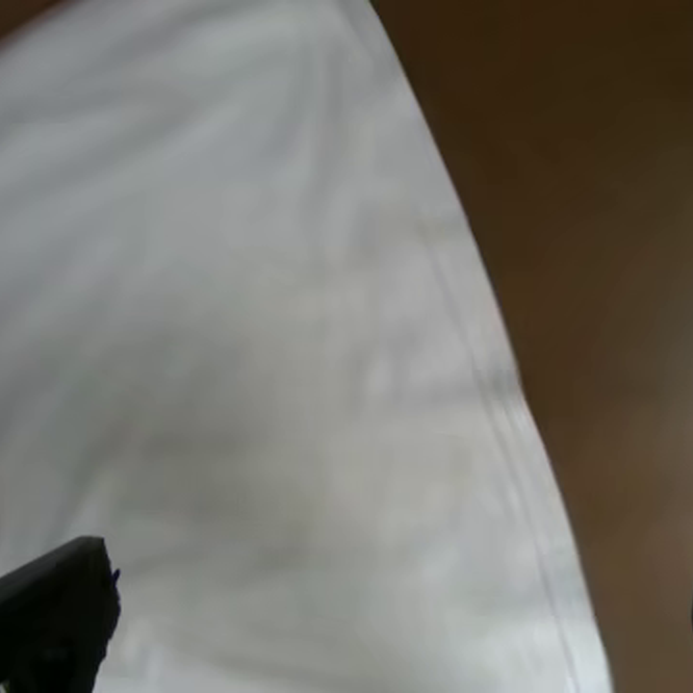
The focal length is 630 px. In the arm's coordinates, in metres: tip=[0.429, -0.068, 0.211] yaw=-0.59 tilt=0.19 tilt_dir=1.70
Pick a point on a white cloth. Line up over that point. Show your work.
White cloth: pixel (151, 345)
Where the gripper would land: (465, 291)
Error right in the image ≈ -0.166 m
Error up in the image ≈ -0.036 m
Image right, in the arm's axes = (cos(yaw), sin(yaw)) = (cos(-0.59), sin(-0.59)) = (0.831, -0.556)
Image up, in the arm's axes = (-sin(yaw), cos(yaw)) = (0.556, 0.831)
Move = error right × image right + error up × image up = -0.166 × (0.831, -0.556) + (-0.036) × (0.556, 0.831) = (-0.158, 0.062) m
New position = tip + move = (0.429, -0.068) + (-0.158, 0.062) = (0.271, -0.006) m
Length of the move = √((-0.158)² + 0.062²) = 0.170 m
Lined up already (within 0.02 m)? 0.170 ≥ 0.02, so no
